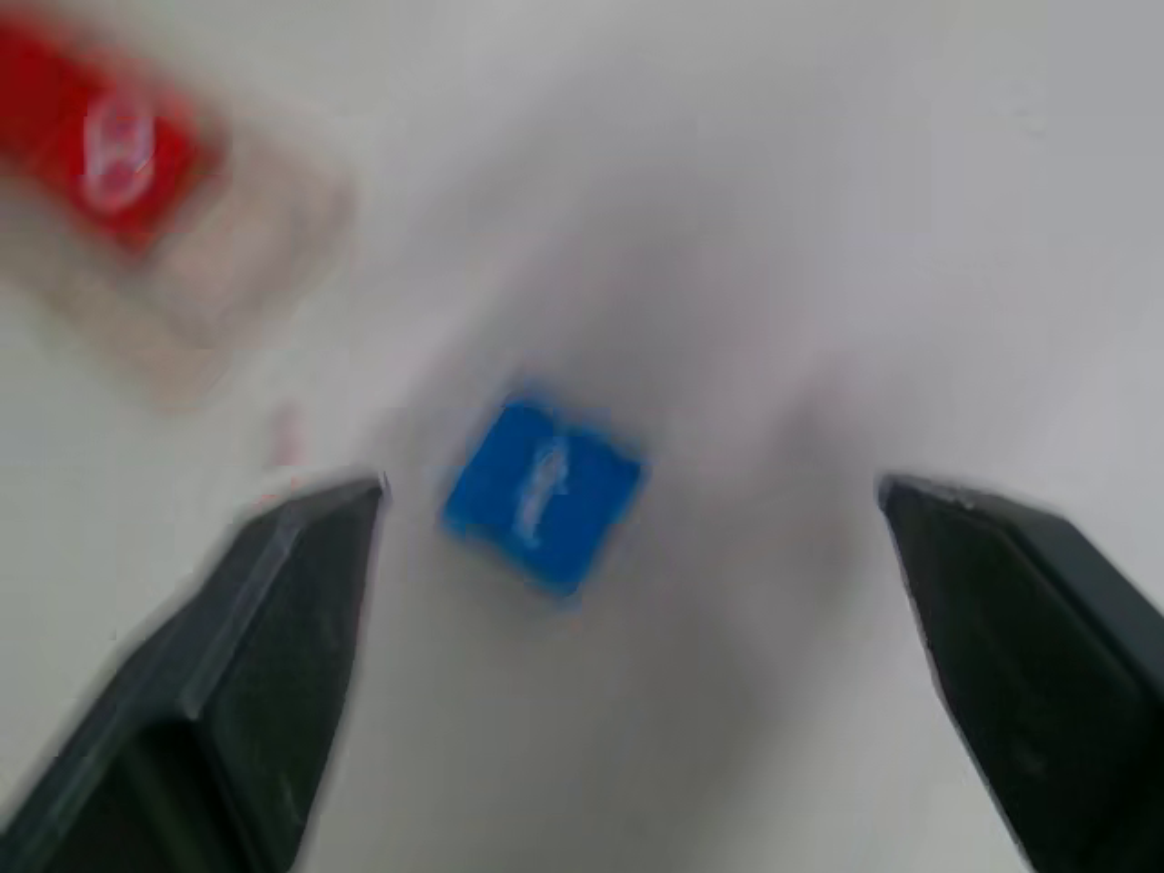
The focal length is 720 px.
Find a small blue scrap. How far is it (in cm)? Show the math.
Pixel: (542, 490)
Edge pixels: (476, 451), (608, 532)
Size in the image = √((608 - 476)² + (532 - 451)²) = 155 px
True size ≈ 2.8 cm
Distance = focal length · true size / size in the image = 720 · 2.8 / 155 = 13.0 cm
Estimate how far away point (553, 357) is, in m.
0.146
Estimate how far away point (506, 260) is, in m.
0.151
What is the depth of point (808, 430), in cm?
13.9
